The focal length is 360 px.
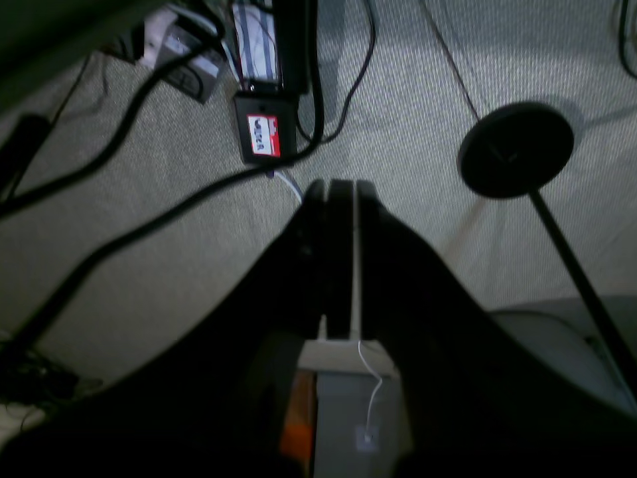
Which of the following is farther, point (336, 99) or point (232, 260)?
point (232, 260)

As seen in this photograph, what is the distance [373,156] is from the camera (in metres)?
0.732

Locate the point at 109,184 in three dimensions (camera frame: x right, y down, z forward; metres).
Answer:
(-0.462, -0.121, 0.849)

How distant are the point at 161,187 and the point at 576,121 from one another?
0.863 metres

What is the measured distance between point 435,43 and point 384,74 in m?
0.094

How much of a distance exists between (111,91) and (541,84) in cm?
77.3

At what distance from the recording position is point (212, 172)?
0.801 m

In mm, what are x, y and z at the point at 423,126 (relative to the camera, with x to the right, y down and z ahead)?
(202, -215, 680)

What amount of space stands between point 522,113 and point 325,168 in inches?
15.13

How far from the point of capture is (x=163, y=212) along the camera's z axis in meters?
0.895

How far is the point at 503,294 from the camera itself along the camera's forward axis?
1025 millimetres

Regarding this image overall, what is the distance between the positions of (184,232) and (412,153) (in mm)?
585

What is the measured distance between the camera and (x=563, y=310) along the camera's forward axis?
106.6cm

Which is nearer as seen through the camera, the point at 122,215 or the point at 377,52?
the point at 377,52

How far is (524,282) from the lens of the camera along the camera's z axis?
3.218 feet

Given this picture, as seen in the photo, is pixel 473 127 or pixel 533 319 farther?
pixel 533 319

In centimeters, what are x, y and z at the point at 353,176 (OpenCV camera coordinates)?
(7.7, -13.2, 76.9)

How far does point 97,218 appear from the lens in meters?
0.928

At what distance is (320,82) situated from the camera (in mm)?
637

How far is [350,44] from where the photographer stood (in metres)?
0.592

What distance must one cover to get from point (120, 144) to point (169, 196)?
0.470ft
